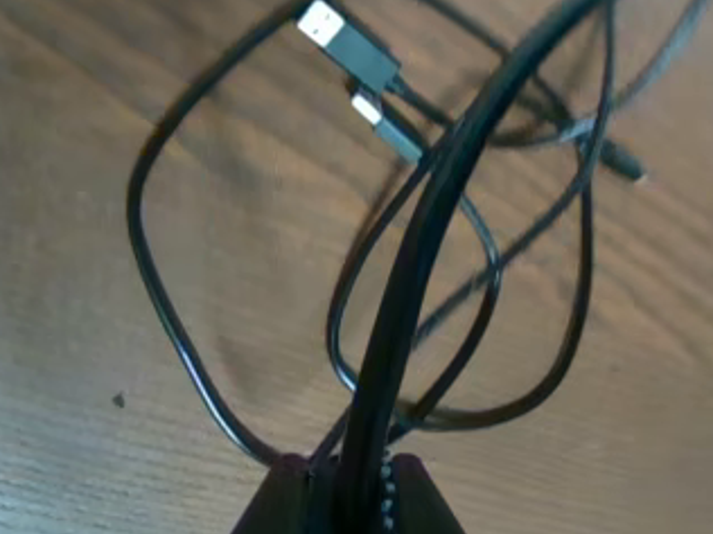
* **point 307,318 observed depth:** 26 cm
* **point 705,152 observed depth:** 36 cm
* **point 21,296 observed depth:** 22 cm
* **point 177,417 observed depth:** 24 cm
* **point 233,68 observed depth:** 24 cm
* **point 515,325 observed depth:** 31 cm
